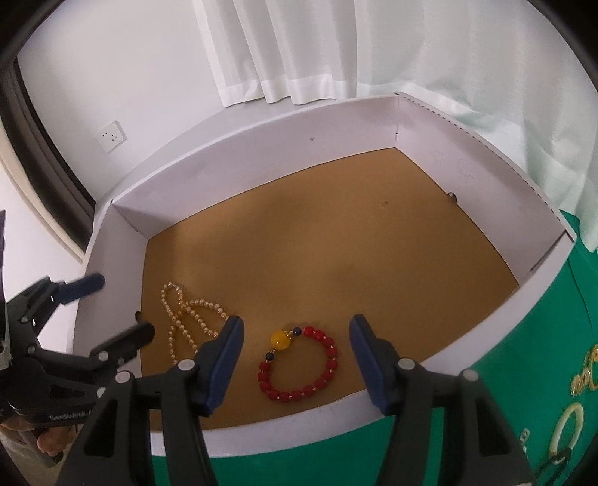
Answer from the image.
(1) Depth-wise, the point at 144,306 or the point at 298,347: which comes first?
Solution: The nearer one is the point at 298,347.
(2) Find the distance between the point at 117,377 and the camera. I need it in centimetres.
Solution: 6.3 cm or so.
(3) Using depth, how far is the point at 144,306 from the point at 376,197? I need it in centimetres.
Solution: Just about 33.1 cm.
